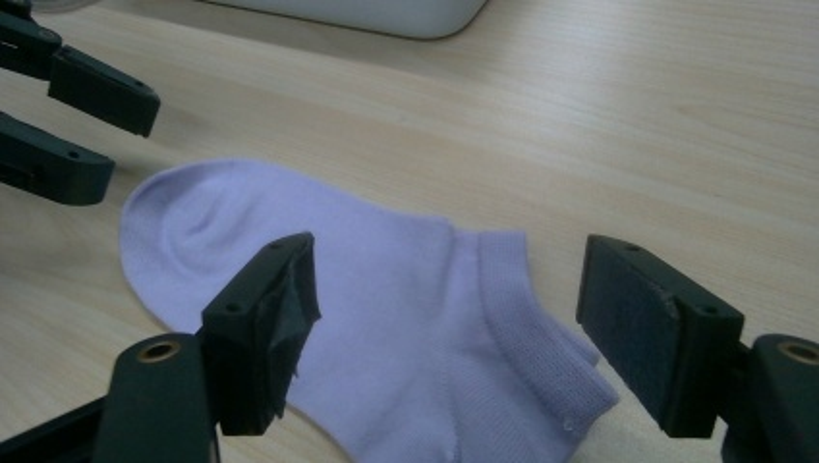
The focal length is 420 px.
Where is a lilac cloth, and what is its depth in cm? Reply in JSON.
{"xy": [447, 377], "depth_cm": 14.0}
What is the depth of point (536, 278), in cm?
16.0
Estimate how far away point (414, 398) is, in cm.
13.6
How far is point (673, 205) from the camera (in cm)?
17.4
